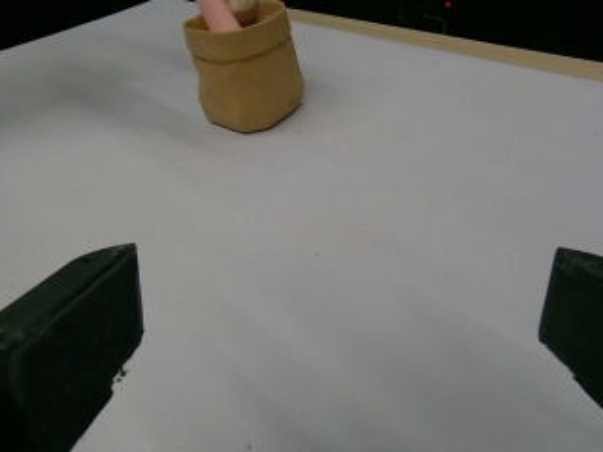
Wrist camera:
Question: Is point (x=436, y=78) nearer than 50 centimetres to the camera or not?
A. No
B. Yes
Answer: B

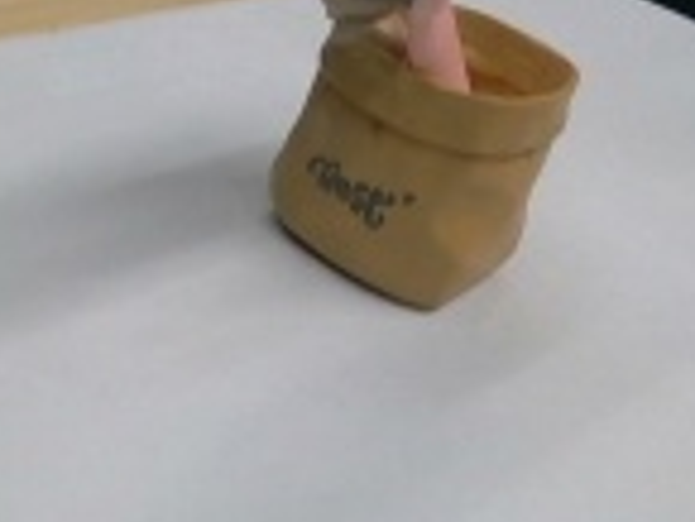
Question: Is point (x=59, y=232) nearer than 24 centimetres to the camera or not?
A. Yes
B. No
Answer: B

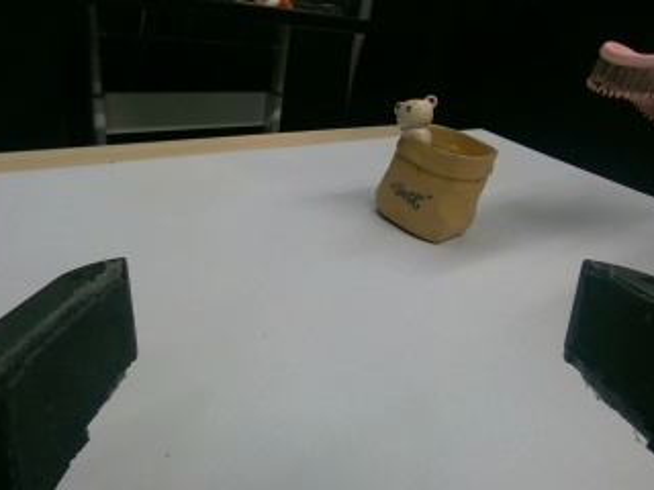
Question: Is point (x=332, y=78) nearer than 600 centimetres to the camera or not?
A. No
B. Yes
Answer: B

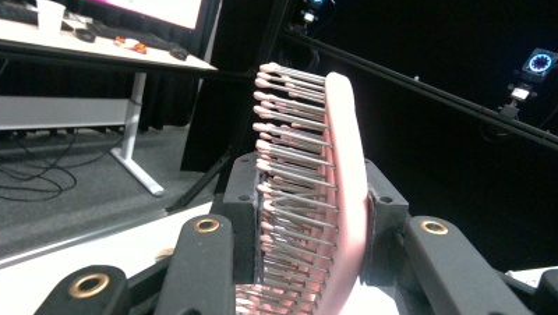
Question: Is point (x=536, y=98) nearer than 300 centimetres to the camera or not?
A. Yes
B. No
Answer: A

